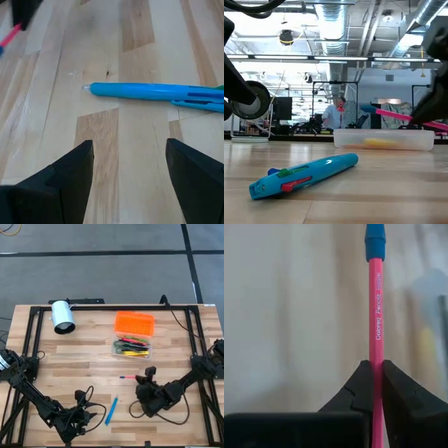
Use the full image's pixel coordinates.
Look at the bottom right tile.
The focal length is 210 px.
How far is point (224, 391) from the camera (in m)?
0.105
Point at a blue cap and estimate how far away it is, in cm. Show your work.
Position in the image: (375, 229)
Edges: (364, 239), (385, 239)
Size in the image = 385 − 364 = 21 px
Real size ≈ 1.1 cm
Distance from the camera = focal length × real size / size in the image = 210 × 1.1 / 21 = 11.0 cm
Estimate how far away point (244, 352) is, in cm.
11.6
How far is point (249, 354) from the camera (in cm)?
11.8
